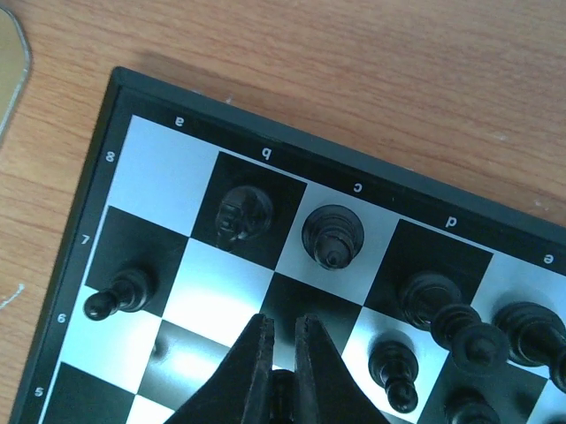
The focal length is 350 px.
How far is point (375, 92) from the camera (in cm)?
12.4
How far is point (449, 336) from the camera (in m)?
0.082
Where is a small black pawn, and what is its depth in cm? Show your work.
Position in the image: (130, 291)
Edge pixels: (94, 320), (148, 275)
Size in pixels = sqrt((148 - 94)**2 + (320 - 275)**2) = 70 px
Physical size ~ 2.2 cm
Distance = focal length * physical size / size in pixels = 350 * 2.2 / 70 = 11.0 cm
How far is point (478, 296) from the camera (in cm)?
11.0
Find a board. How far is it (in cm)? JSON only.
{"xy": [172, 147], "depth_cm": 11.7}
